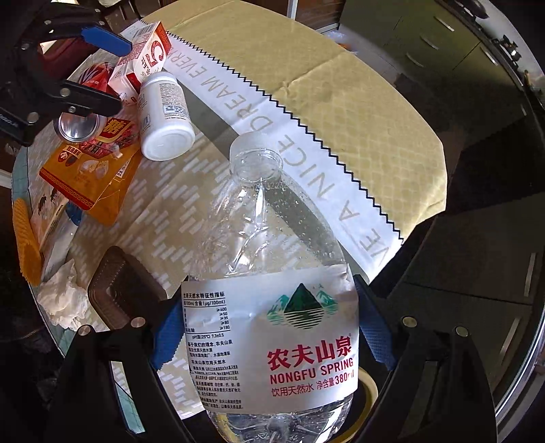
> Hey, which is nearer the camera, the surface at 274,382 or the surface at 398,304? Tell me briefly.
The surface at 274,382, by the look of it.
> Is the surface at 226,284 further back in the scene than the surface at 347,58? Return a boolean.
false
> distance from camera to the surface at 337,222? Tell me briefly.
23.1 cm from the camera.
> Report the depth value at the surface at 375,136. Tell me briefly.
About 24.9 cm.
> What depth does the camera see the surface at 382,130 at? Tell me briefly.
About 25.1 cm from the camera.
> What is the direct line distance between the surface at 337,222 and the surface at 398,304? Tell me briefly.
Around 83.6 cm, point to point.
> How far is the surface at 347,58 from the surface at 375,136? Tell me briefly.
About 17.6 cm.
